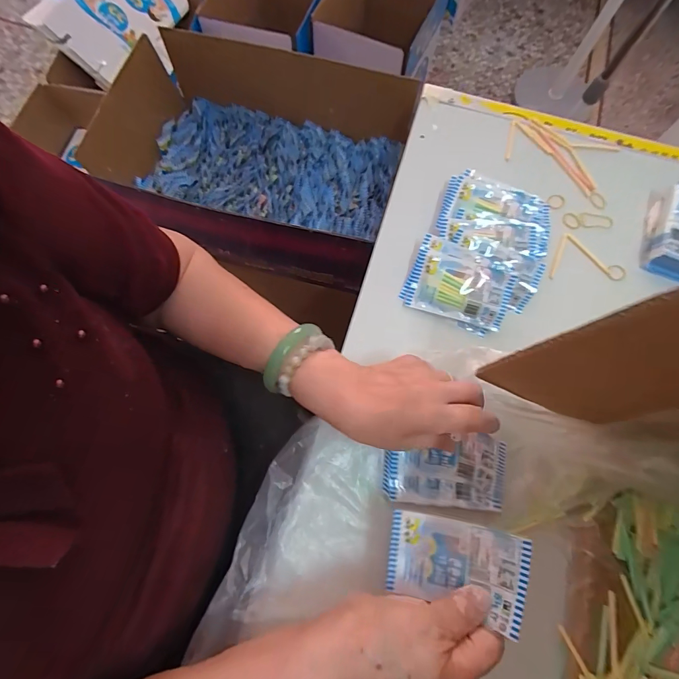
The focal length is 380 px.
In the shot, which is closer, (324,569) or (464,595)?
(464,595)

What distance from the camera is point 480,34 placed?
4.959 feet

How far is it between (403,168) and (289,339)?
299 mm

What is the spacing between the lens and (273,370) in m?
0.354

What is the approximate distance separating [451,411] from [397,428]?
0.151 feet

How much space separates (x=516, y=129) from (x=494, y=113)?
4.0 centimetres

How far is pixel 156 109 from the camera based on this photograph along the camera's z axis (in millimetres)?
616

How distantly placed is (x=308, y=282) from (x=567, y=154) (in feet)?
1.401

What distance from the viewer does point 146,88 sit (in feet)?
1.959

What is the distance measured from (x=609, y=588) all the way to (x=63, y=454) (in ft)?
1.444

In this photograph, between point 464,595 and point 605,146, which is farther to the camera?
point 605,146

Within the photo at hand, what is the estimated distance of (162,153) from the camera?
64.4 centimetres

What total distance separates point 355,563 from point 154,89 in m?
0.734

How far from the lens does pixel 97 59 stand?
30.00 inches

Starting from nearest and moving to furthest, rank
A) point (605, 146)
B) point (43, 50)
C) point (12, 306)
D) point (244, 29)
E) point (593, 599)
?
1. point (12, 306)
2. point (593, 599)
3. point (605, 146)
4. point (244, 29)
5. point (43, 50)

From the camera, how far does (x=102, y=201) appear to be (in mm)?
266

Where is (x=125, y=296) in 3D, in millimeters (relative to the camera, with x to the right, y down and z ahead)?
(-170, -34, 298)

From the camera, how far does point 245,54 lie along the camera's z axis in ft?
1.954

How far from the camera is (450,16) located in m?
1.499

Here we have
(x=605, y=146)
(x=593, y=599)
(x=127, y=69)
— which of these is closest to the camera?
(x=593, y=599)

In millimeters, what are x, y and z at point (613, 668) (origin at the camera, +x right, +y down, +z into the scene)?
(228, 273, 314)

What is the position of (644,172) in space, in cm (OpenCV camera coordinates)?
(40.1, -22.0, 49.6)
